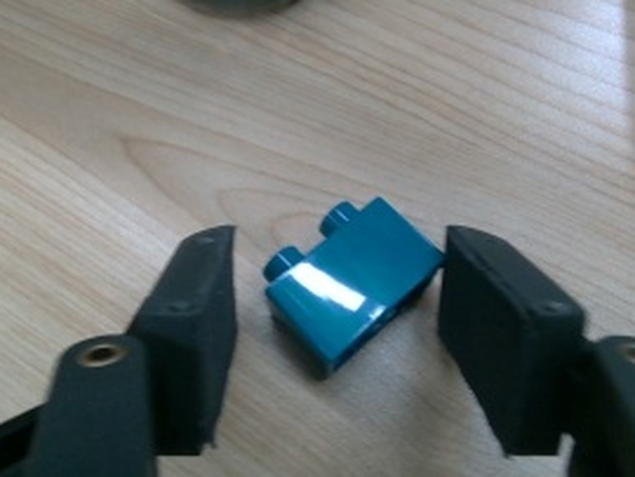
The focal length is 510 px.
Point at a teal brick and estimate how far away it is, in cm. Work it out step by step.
Location: (353, 283)
Endpoints: (290, 327), (406, 220)
Apparent span = sqrt((406 - 290)^2 + (327 - 220)^2) = 158 px
Physical span ≈ 3.0 cm
Distance from the camera = focal length * physical span / apparent span = 510 * 3.0 / 158 = 9.7 cm
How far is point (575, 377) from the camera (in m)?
0.068
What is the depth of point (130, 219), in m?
0.124
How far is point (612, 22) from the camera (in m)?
0.147
